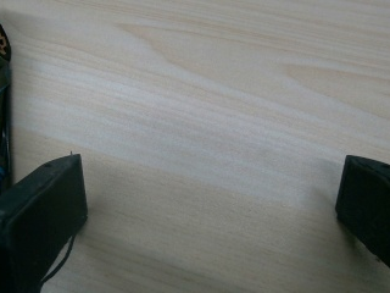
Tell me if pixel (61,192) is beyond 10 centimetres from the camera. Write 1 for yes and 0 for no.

0

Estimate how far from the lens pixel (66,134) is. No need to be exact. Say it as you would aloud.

Eleven centimetres

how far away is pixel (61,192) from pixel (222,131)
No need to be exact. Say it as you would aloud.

Seven centimetres

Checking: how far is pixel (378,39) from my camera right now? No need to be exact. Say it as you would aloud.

Fourteen centimetres

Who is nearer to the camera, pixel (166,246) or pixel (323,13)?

Pixel (166,246)

